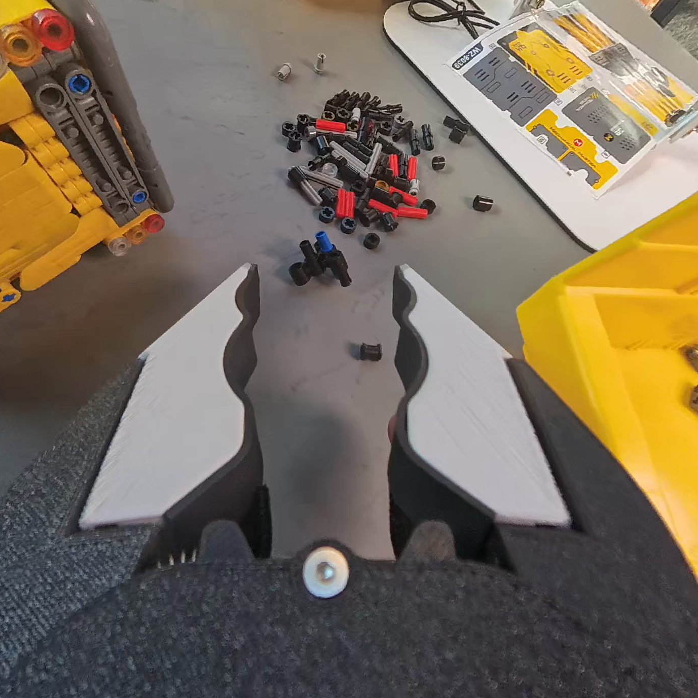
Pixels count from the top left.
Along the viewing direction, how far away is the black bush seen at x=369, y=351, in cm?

17.3 cm or so.

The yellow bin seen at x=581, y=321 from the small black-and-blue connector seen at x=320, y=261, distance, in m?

It's about 0.102 m.

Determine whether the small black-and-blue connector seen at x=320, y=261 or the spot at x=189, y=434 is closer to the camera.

The spot at x=189, y=434 is closer to the camera.

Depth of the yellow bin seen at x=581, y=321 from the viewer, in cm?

The camera is 14.6 cm from the yellow bin seen at x=581, y=321.

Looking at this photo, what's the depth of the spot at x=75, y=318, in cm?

I'd say 15.4 cm.

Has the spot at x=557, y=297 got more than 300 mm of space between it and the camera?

no

